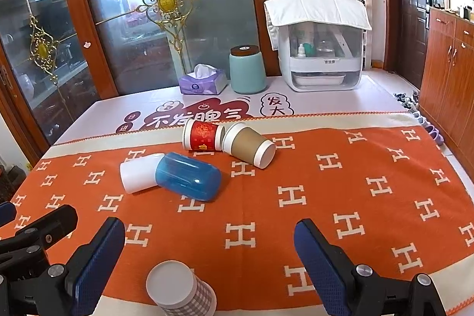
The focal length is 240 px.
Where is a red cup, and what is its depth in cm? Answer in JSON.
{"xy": [200, 136], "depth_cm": 48.2}
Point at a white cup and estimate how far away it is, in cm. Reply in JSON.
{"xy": [138, 174], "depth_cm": 42.7}
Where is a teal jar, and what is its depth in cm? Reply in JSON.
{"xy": [247, 69], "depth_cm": 65.1}
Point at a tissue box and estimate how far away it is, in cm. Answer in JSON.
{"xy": [191, 85], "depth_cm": 74.3}
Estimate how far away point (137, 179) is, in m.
0.43
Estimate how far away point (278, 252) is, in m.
0.31
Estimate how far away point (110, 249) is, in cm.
9.6
